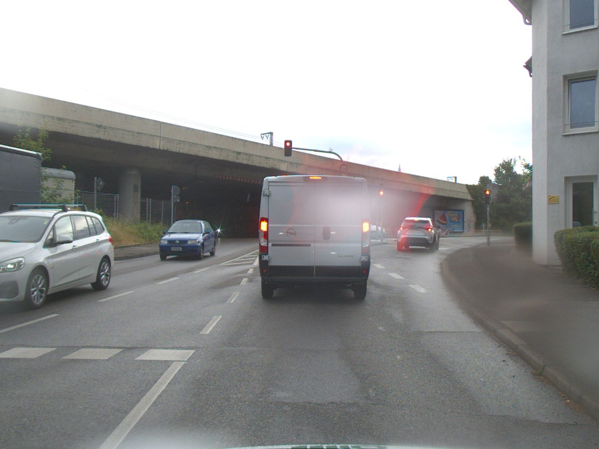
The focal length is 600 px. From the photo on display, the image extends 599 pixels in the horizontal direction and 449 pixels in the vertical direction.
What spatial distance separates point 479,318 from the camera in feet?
29.9

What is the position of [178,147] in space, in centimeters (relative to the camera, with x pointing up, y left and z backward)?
(497, 823, -4116)

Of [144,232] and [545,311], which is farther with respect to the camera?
[144,232]

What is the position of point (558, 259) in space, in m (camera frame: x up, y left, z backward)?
(-0.93, -7.23, -16.79)

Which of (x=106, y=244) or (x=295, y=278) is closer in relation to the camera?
(x=295, y=278)

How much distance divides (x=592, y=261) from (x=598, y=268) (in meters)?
0.35

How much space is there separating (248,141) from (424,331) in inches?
1548

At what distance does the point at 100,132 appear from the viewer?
36671mm

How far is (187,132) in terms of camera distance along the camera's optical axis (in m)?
41.7

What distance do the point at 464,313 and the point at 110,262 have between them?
7486mm

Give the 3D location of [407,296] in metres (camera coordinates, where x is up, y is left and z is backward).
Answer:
(-1.34, -2.11, -11.73)

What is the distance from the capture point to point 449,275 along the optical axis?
587 inches

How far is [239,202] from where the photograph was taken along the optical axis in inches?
3034

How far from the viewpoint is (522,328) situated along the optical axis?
788cm

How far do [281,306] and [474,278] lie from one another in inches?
227

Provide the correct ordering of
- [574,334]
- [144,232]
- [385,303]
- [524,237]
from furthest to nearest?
[144,232], [524,237], [385,303], [574,334]

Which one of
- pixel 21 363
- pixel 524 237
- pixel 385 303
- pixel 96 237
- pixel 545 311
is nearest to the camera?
pixel 21 363

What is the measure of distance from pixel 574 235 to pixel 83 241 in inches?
402

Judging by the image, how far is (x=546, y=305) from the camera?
374 inches

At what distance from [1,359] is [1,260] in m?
3.91

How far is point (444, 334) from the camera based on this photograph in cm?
788

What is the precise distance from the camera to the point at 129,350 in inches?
266

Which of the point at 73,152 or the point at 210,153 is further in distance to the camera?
the point at 210,153
